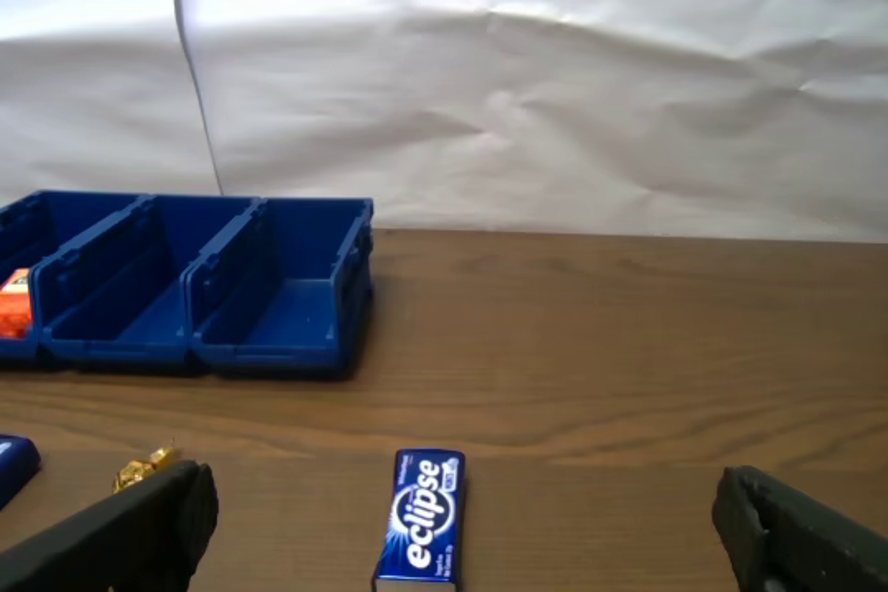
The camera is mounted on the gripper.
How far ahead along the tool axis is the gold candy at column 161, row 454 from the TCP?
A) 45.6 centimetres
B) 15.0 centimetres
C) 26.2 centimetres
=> B
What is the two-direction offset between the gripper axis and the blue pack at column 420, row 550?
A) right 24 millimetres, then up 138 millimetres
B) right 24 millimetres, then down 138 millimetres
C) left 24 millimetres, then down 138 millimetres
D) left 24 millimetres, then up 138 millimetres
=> C
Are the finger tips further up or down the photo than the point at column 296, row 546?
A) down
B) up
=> B
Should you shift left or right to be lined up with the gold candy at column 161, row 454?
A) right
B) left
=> B
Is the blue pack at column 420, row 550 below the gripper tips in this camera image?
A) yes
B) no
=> A
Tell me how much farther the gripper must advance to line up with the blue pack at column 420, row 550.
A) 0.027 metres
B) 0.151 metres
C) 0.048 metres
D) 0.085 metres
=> D
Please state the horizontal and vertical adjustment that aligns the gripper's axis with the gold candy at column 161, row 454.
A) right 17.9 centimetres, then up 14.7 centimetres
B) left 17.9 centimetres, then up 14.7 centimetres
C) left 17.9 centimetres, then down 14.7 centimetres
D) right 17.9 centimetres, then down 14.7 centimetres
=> C
